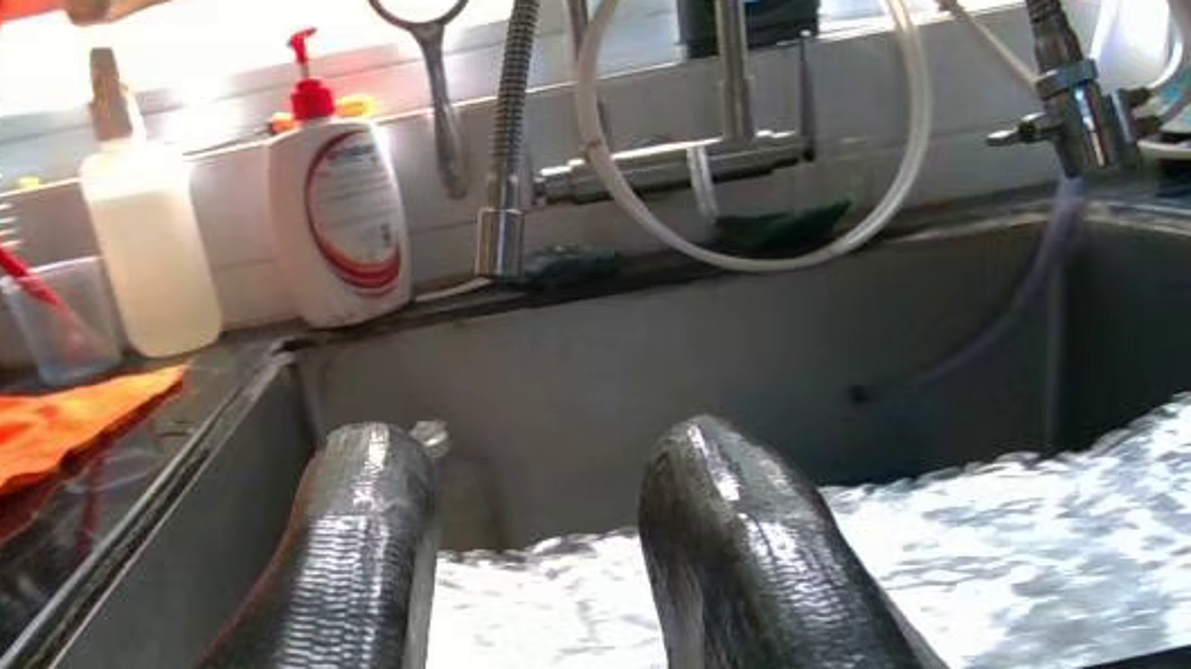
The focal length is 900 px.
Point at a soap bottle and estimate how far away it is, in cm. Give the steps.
Location: (338, 217)
Edges: (268, 187), (390, 167)
Size in pixels = sqrt((390 - 268)**2 + (187 - 167)**2) = 124 px
Actual size ~ 8.1 cm
Distance from the camera = focal length * actual size / size in pixels = 900 * 8.1 / 124 = 58.8 cm
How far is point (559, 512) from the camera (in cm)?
63.9
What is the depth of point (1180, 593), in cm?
14.8
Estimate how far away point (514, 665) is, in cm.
16.5
